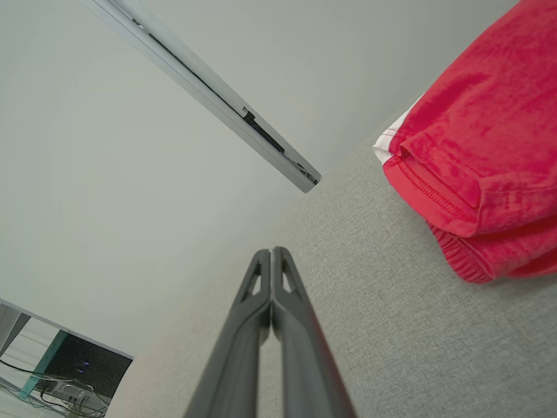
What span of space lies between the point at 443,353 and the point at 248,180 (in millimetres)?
647

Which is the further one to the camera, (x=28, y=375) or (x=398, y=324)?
(x=28, y=375)

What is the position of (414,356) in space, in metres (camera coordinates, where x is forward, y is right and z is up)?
(0.174, 0.085, -0.093)

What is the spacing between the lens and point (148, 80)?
2.120 ft

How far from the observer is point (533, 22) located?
0.630ft

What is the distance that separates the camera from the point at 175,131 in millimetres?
700

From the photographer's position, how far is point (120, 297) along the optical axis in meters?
0.920

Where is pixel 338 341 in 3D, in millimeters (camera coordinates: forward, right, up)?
(223, 48, -106)

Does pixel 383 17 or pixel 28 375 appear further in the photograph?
pixel 28 375

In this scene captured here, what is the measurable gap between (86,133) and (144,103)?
166 mm

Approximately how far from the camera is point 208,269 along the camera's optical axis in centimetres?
88.9

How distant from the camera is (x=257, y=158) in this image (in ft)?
2.431

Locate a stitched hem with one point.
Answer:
[433, 194]

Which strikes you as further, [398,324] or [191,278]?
[191,278]

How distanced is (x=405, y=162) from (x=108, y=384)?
1789mm

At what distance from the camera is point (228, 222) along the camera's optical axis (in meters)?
0.817

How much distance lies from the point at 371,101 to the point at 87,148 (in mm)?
696

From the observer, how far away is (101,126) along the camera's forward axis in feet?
2.234
